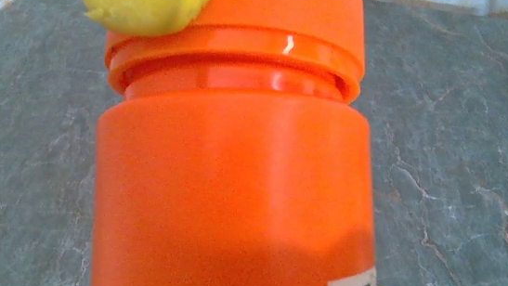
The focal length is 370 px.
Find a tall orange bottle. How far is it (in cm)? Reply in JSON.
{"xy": [234, 278], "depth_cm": 5.0}
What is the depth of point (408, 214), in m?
0.301
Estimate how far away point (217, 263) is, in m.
0.050
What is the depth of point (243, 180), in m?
0.050
